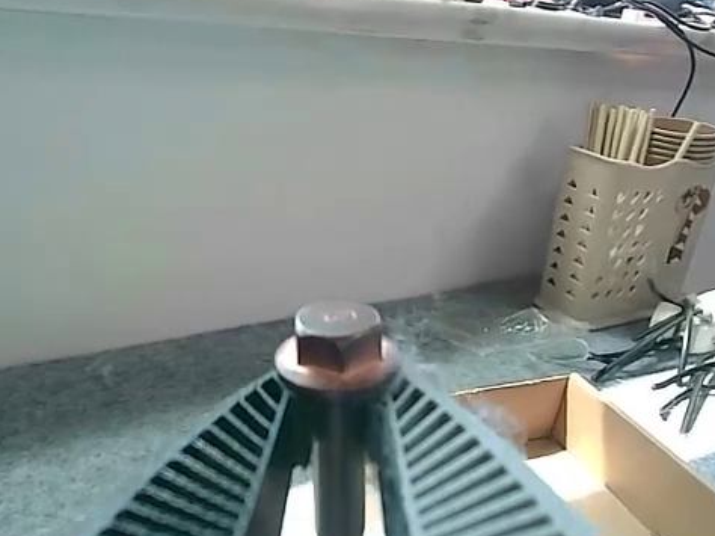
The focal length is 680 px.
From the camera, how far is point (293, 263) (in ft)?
1.877

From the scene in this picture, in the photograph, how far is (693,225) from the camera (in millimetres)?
643

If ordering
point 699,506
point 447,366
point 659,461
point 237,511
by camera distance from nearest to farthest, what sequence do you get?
point 237,511, point 699,506, point 659,461, point 447,366

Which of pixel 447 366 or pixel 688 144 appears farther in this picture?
pixel 688 144

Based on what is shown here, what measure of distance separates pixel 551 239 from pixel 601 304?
0.075 m

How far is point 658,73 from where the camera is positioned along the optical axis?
2.345 ft

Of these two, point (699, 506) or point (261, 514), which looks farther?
point (699, 506)

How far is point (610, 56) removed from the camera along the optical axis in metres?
0.668

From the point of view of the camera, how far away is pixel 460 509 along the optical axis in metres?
0.090

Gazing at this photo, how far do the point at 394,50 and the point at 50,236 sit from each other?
0.964ft

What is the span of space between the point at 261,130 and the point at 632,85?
409 mm

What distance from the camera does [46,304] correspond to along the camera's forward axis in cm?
47.8

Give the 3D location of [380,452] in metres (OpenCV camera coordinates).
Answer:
(0.004, 0.030, 0.111)

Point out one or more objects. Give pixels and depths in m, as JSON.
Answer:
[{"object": "copper-coloured bolt", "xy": [337, 349], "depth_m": 0.119}]

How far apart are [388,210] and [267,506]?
0.512m

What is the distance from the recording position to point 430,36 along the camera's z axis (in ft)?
1.758

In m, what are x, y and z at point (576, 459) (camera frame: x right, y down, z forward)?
(0.142, 0.124, 0.442)

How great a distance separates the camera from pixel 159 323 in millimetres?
529
